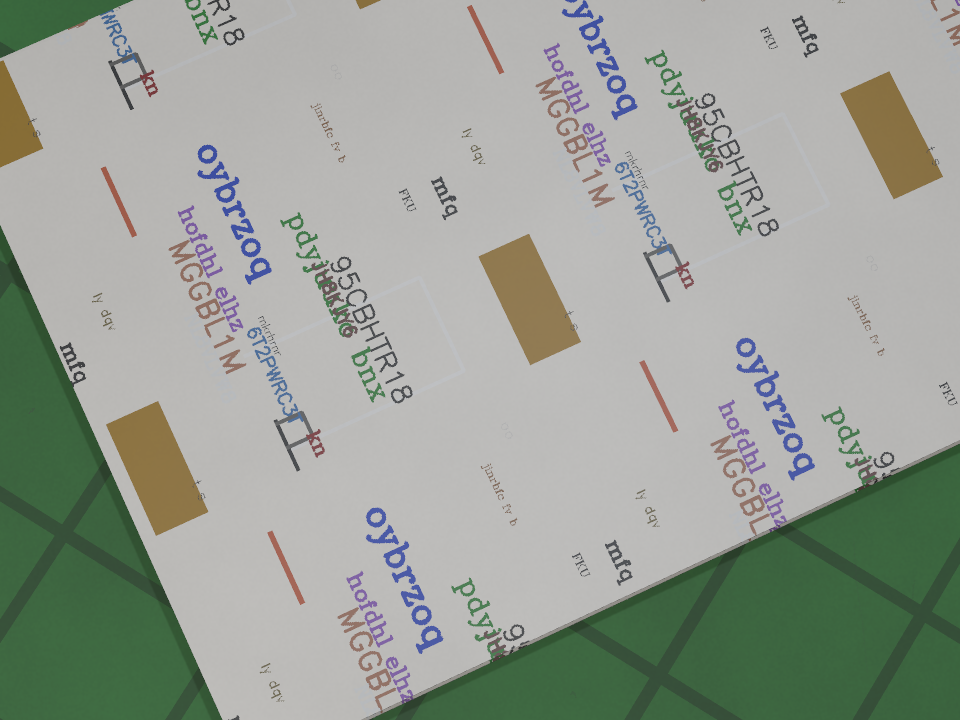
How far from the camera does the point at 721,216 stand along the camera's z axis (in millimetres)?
610

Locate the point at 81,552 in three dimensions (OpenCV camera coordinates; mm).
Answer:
(-84, 41, 604)

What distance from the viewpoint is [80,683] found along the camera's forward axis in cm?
59.9

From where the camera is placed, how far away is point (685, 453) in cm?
60.0

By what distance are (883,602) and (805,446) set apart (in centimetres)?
3.8

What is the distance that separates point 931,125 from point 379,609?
0.16 metres

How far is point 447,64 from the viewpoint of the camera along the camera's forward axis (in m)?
0.61

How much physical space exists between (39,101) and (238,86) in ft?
0.14

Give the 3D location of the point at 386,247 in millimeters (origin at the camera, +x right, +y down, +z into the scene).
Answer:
(-20, -24, 607)

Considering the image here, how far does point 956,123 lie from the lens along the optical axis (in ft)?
2.02

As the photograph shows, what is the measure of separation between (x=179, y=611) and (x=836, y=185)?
166mm

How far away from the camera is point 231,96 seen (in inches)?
24.10

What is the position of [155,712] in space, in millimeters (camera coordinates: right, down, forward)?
(-68, 74, 598)

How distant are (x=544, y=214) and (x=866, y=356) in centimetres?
7.4

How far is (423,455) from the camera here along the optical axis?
1.964 feet

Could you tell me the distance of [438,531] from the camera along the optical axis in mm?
596

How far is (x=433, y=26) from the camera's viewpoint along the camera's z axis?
616mm

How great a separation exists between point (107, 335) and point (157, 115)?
0.160 feet
